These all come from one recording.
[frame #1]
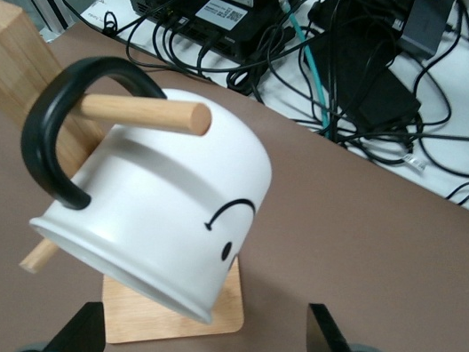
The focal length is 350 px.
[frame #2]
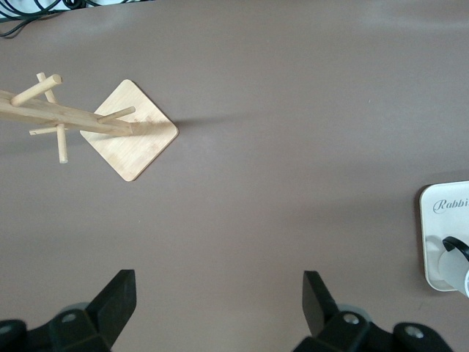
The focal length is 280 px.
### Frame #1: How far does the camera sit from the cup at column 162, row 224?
I'd estimate 13 cm.

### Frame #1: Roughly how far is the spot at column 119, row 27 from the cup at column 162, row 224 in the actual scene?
The distance is about 60 cm.

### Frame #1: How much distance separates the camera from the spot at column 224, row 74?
56 cm from the camera.

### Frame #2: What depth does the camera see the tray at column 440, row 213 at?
I'd say 57 cm.

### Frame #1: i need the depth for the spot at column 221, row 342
I'd estimate 37 cm.

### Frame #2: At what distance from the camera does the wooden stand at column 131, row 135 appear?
Approximately 60 cm.

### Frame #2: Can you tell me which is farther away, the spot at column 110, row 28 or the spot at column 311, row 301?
Probably the spot at column 110, row 28.

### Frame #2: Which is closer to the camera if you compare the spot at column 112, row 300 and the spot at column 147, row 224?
The spot at column 112, row 300 sits closer.

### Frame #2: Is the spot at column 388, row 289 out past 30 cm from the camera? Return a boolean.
true

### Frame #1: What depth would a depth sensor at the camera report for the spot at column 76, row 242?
Maybe 12 cm.

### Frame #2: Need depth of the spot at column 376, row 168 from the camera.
Roughly 57 cm.

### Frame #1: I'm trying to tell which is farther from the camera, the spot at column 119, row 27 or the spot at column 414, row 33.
I'd go with the spot at column 119, row 27.

